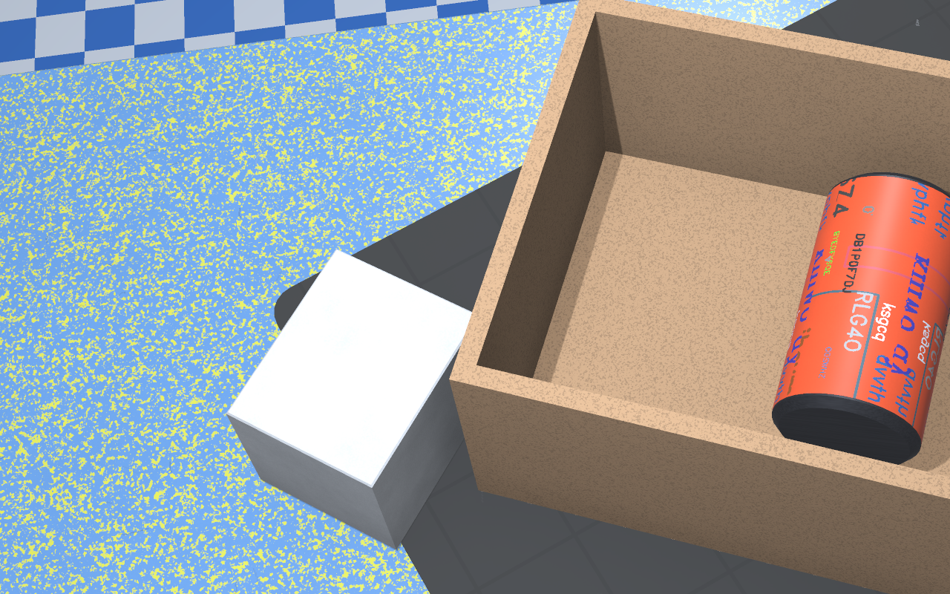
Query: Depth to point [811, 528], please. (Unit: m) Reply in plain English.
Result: Measured from the camera, point [811, 528] is 0.780 m away.
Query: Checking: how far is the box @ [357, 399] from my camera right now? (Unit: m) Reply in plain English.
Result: The distance between the camera and the box @ [357, 399] comes out to 0.805 m.
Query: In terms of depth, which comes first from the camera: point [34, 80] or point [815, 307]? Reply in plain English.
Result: In this photo, of point [34, 80] and point [815, 307], the one closer to the camera is point [815, 307].
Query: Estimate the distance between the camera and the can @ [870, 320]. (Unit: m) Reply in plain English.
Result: The can @ [870, 320] appears at a camera distance of 0.807 m.
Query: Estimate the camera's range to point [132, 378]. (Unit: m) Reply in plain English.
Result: The distance between the lens and point [132, 378] is 0.911 m.
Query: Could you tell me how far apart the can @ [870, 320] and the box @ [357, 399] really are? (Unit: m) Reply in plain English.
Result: The real-world distance between the can @ [870, 320] and the box @ [357, 399] is approximately 0.225 m.
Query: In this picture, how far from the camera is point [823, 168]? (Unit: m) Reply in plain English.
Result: Point [823, 168] is at a depth of 0.892 m.
